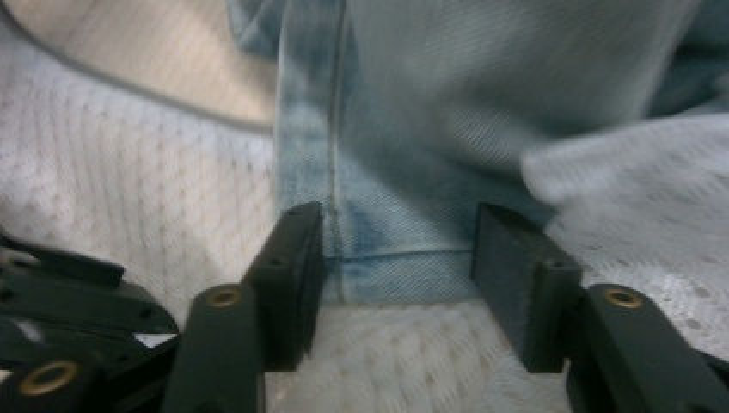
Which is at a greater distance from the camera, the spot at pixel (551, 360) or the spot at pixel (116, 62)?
the spot at pixel (116, 62)
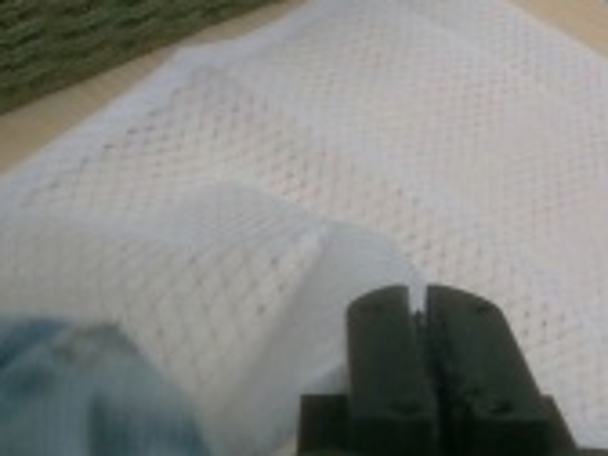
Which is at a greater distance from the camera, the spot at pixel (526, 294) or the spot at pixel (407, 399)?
the spot at pixel (526, 294)
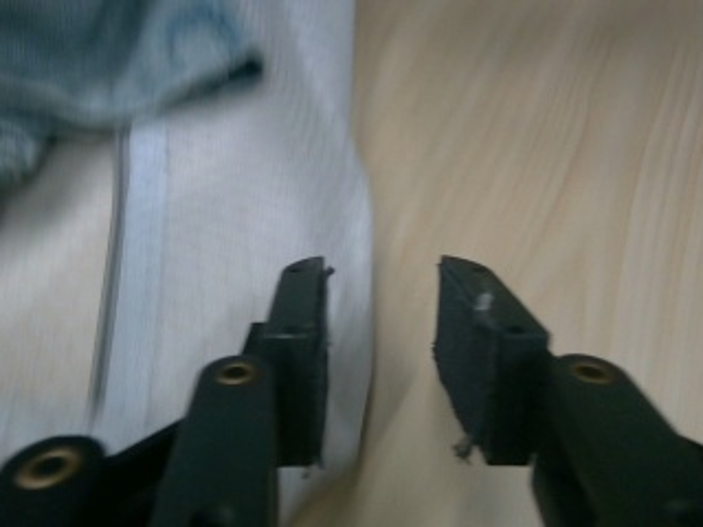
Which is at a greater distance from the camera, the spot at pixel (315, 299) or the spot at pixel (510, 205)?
the spot at pixel (510, 205)
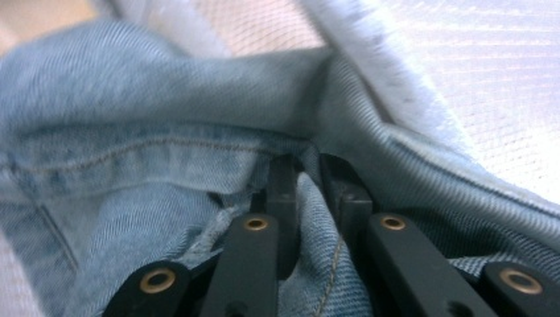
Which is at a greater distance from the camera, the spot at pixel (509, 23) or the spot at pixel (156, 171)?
the spot at pixel (509, 23)
